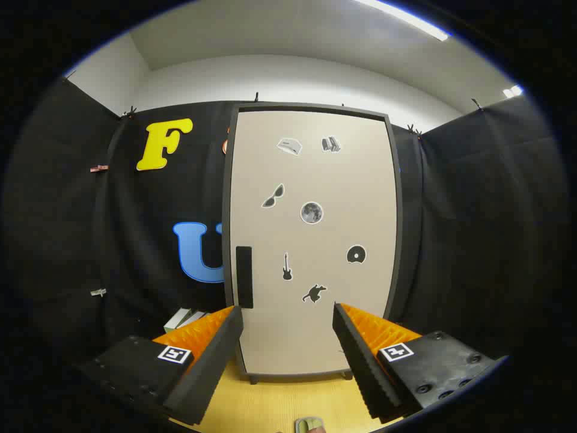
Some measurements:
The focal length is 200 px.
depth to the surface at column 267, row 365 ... 37.1 cm
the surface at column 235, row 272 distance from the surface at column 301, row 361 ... 33.0 cm
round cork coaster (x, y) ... no round cork coaster visible
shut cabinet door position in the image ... column 312, row 241
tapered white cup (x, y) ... tapered white cup not visible
